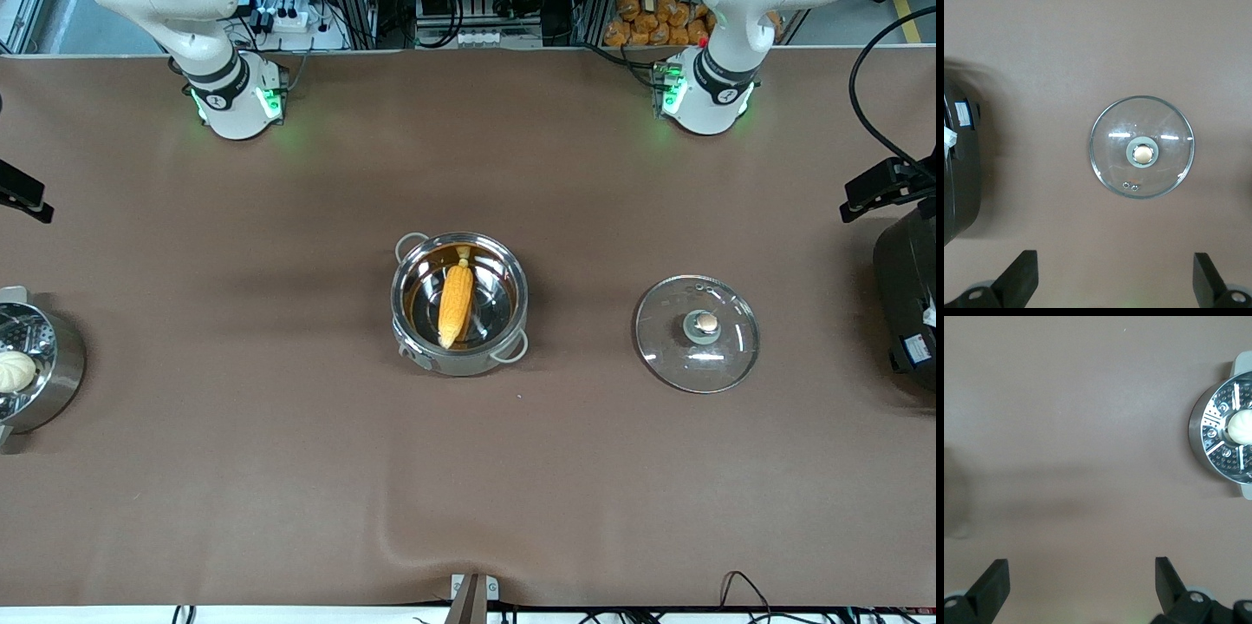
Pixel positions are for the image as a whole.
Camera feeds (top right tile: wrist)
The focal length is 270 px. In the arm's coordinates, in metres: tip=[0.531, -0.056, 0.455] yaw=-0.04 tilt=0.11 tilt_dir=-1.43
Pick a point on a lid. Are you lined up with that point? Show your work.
Lid: pixel (1142, 146)
Going straight down, the gripper lands at: (1124, 155)
Error right in the picture ~ 0.040 m
Error up in the picture ~ 0.027 m
Picture right, in the arm's axes = (cos(yaw), sin(yaw)) = (cos(-0.04), sin(-0.04)) = (0.999, -0.040)
Picture up, in the arm's axes = (-sin(yaw), cos(yaw)) = (0.040, 0.999)
Move = error right * picture right + error up * picture up = 0.040 * (0.999, -0.040) + 0.027 * (0.040, 0.999) = (0.041, 0.025) m
Target = tip + move = (0.531, -0.056) + (0.041, 0.025) = (0.572, -0.031) m
Length of the move = sqrt(0.041**2 + 0.025**2) = 0.048 m
Lined up (within 0.02 m)? 0.048 >= 0.02, so no
